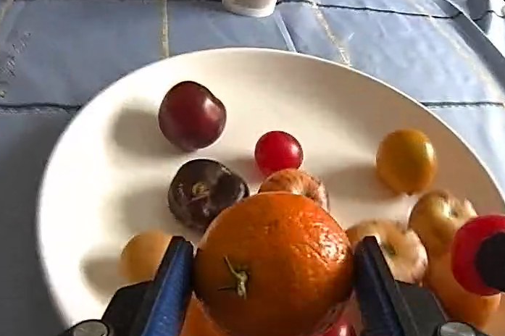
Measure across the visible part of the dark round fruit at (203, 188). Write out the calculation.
Physical span ≈ 3.7 cm
Opposite edges: (172, 214), (229, 168)
Span in the image = sqrt((229 - 172)^2 + (214 - 168)^2) = 73 px
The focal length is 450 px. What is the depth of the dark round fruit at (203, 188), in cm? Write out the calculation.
Distance = focal length * physical span / span in the image = 450 * 3.7 / 73 = 22.8 cm
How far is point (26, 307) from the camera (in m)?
0.179
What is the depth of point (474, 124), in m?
0.362
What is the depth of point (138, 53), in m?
0.340
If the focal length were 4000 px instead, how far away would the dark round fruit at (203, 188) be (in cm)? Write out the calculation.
Distance = focal length * physical span / span in the image = 4000 * 3.7 / 73 = 202.7 cm
